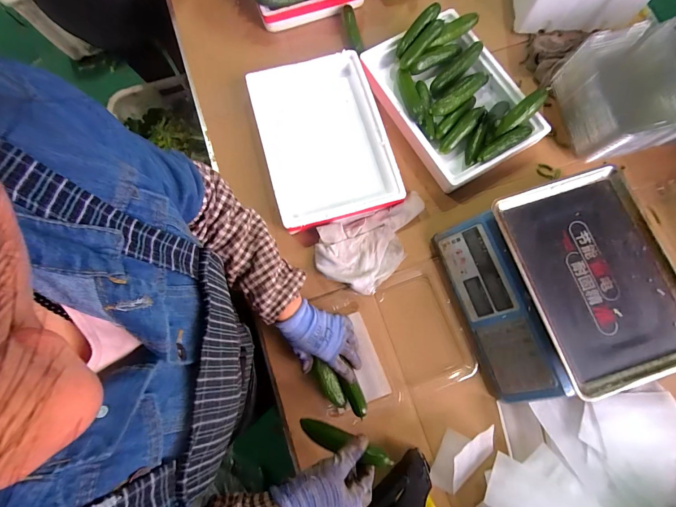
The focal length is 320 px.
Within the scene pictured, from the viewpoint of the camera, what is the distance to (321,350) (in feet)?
1.66

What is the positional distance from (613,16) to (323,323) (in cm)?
95.5

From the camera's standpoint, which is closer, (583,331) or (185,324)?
(185,324)

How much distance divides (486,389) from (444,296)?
0.598 ft

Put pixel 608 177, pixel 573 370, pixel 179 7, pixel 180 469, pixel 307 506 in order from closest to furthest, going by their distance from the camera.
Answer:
pixel 180 469, pixel 307 506, pixel 573 370, pixel 608 177, pixel 179 7

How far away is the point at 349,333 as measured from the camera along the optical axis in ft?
1.79

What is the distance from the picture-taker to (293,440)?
1.819 ft

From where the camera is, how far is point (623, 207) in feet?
1.81

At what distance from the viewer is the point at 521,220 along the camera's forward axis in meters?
0.55

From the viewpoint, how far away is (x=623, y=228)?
54.4 cm

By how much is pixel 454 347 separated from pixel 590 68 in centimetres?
68.4

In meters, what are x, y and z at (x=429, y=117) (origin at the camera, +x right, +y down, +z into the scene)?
(0.189, -0.281, 0.657)

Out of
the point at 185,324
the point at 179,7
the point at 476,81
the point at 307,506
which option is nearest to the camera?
the point at 185,324

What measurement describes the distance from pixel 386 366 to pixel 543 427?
274 mm

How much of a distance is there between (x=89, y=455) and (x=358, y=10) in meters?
0.96

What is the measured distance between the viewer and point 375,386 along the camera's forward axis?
1.877 ft

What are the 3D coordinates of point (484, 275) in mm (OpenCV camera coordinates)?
(266, 40, 574)

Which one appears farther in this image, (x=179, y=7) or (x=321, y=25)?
(x=179, y=7)

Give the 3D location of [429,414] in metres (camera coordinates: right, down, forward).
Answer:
(0.162, 0.288, 0.563)

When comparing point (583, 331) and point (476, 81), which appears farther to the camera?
point (476, 81)

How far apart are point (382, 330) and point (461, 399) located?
0.18 metres

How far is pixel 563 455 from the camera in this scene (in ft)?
1.69

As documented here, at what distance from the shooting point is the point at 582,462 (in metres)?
0.51
